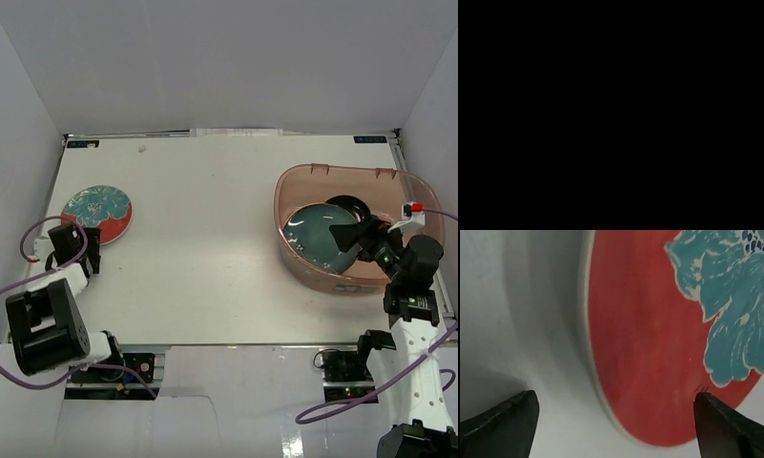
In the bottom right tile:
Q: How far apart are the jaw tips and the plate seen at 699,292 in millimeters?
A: 90
